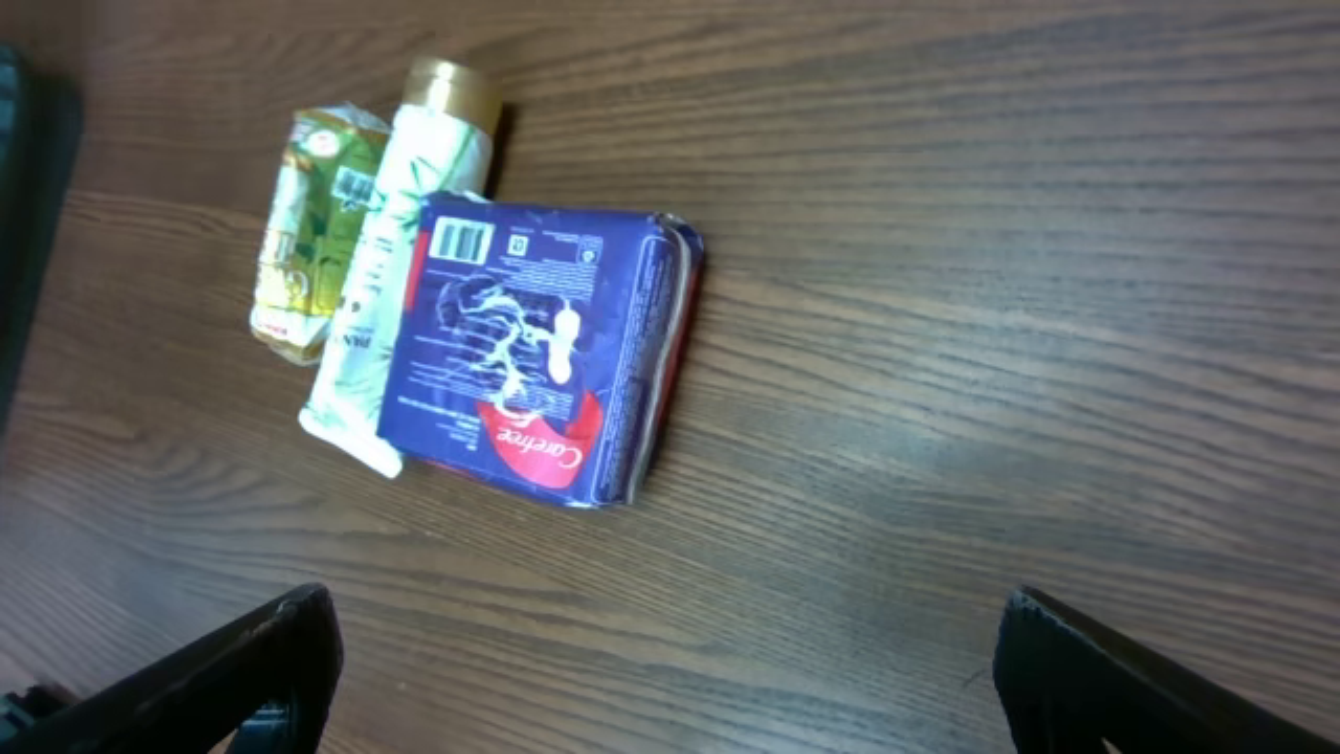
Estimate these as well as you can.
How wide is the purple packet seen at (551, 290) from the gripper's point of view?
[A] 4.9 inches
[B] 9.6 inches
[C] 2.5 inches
[A]
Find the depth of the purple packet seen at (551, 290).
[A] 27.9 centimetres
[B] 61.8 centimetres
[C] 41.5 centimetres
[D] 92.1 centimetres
[A]
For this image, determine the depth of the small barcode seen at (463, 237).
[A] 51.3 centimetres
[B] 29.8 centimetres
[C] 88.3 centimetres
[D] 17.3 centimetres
[B]
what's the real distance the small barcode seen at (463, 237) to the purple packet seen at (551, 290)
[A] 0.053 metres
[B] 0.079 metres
[A]
